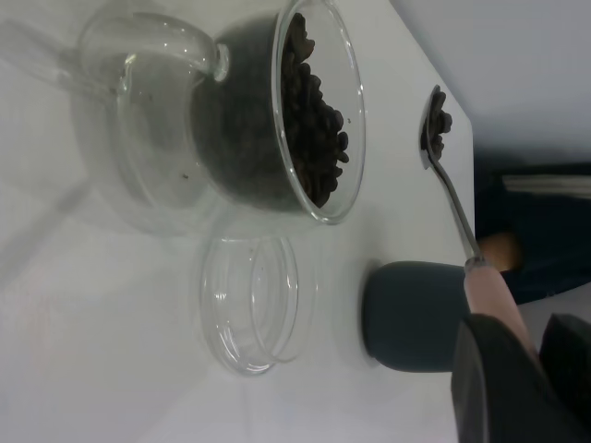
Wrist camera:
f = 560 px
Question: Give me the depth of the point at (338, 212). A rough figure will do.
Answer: Maybe 23 cm.

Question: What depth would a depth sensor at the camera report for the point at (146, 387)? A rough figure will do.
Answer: Around 24 cm.

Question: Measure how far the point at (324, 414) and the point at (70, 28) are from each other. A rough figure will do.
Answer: My estimate is 30 cm.

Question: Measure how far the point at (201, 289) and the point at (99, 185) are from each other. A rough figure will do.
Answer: approx 8 cm

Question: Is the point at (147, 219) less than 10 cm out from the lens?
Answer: no

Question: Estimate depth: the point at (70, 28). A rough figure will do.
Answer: 21 cm.

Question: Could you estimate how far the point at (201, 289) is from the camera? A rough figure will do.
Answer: The camera is 28 cm from the point at (201, 289).

